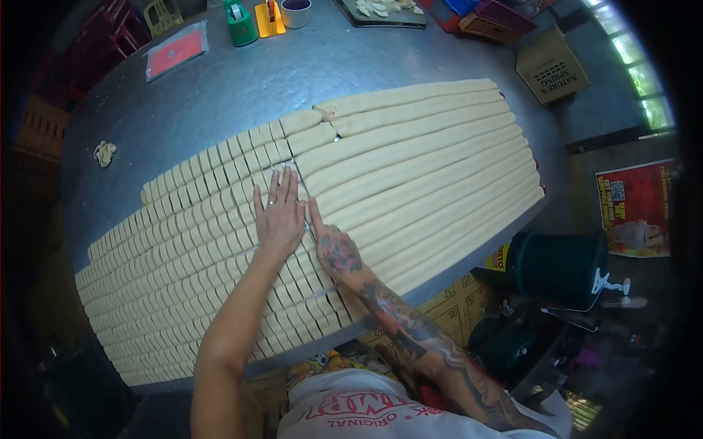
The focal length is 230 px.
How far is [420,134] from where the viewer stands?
1.786 feet

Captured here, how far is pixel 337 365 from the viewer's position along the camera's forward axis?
0.510 m

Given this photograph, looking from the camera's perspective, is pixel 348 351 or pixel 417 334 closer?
pixel 417 334

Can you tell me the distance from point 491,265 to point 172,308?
1.605m

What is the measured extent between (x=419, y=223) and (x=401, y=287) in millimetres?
166

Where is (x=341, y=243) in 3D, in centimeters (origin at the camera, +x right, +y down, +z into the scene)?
(-0.1, 3.8, 42.4)

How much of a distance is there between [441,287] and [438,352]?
298 mm

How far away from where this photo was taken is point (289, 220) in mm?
454

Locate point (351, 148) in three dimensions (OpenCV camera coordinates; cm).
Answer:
(2.3, -17.7, 51.5)

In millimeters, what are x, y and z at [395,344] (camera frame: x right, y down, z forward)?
(94, 211, 344)

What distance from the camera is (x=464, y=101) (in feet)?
1.877

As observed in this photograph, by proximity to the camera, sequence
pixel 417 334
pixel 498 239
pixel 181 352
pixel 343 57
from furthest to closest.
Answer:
1. pixel 498 239
2. pixel 343 57
3. pixel 181 352
4. pixel 417 334

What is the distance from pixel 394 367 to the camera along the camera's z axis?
553 millimetres

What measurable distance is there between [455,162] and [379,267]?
1.188 ft

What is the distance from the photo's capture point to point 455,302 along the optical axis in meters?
1.420

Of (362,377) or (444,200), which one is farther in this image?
(444,200)

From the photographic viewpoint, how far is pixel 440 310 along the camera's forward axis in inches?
55.24

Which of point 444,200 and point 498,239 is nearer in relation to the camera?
point 444,200

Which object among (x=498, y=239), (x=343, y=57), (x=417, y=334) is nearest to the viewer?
(x=417, y=334)

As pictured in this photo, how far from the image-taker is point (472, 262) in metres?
0.583

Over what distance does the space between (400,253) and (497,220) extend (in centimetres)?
36.8

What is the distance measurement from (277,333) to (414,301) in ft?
1.185

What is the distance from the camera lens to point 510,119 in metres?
0.619
